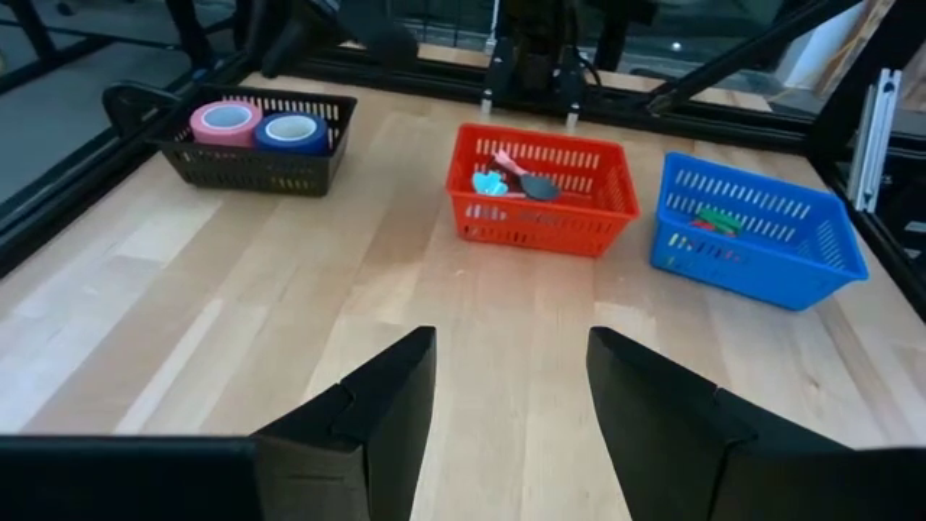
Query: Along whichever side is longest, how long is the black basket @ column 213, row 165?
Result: 170 millimeters
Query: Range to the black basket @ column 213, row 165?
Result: 404 millimeters
